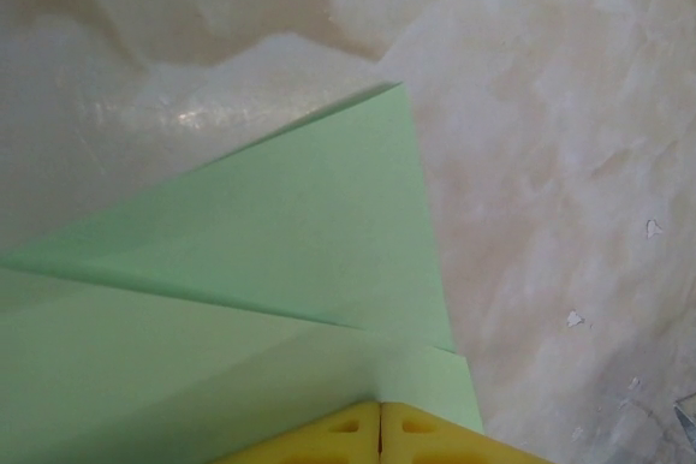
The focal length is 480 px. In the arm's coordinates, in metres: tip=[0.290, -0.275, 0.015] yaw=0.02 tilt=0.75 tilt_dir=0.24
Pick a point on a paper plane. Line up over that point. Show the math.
Paper plane: at (278, 262)
Going straight down, the gripper lands at: (376, 422)
Offset right in the picture ≈ -0.020 m
Offset up in the picture ≈ 0.037 m
Picture right, in the arm's axes = (cos(yaw), sin(yaw)) = (cos(0.02), sin(0.02)) = (1.000, 0.020)
Picture up, in the arm's axes = (-sin(yaw), cos(yaw)) = (-0.020, 1.000)
Move = offset right · picture right + offset up · picture up = -0.020 · (1.000, 0.020) + 0.037 · (-0.020, 1.000) = (-0.021, 0.037) m
New position = tip + move = (0.290, -0.275) + (-0.021, 0.037) = (0.269, -0.238) m
Length of the move = √((-0.021)² + 0.037²) = 0.043 m
Lined up already (within 0.02 m)? 0.043 ≥ 0.02, so no
